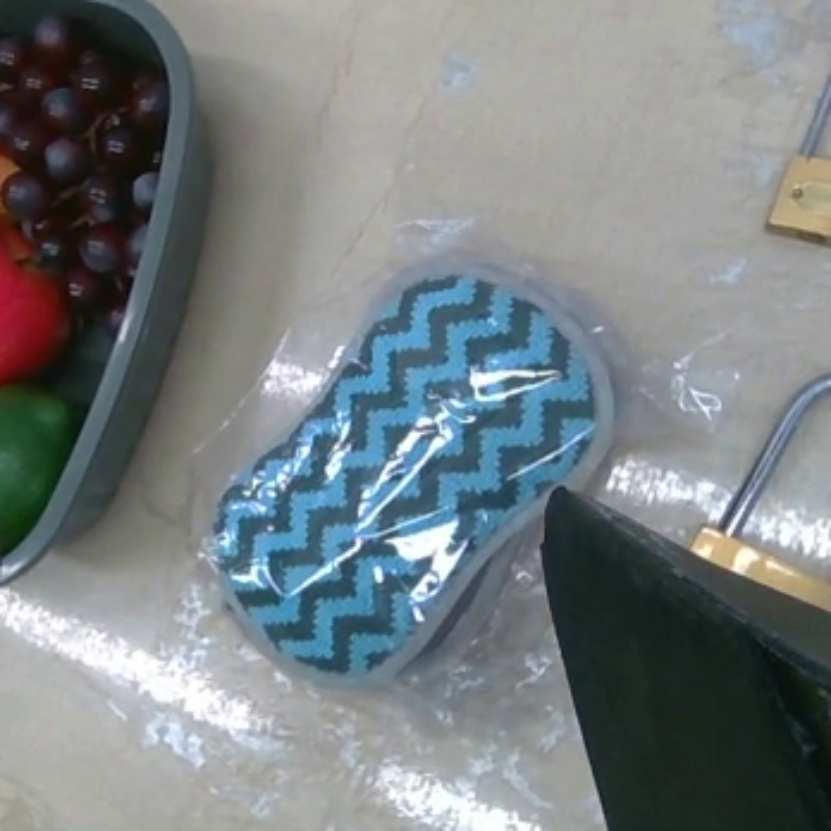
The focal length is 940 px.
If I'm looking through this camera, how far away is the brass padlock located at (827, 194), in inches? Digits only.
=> 12.4
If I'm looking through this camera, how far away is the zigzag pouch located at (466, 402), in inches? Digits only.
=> 12.0
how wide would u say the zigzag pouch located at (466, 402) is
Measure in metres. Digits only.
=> 0.079
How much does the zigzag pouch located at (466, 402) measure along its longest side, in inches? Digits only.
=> 6.0
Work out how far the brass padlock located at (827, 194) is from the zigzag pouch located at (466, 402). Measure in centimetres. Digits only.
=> 14.4
